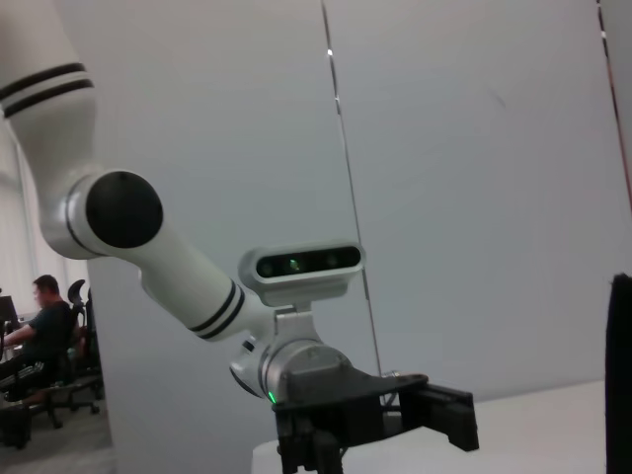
What depth does the camera see point (50, 432) at?
1: 387 centimeters
2: 231 centimeters
3: 647 centimeters
4: 1084 centimeters
Answer:
1
What's the camera depth reading for point (251, 233)?
1: 86 centimeters
2: 149 centimeters
3: 258 centimeters
4: 446 centimeters
Answer:
1
From this vantage point, how far off is the seated person seen at (39, 331)?
1: 212 centimeters
2: 421 centimeters
Answer:
2
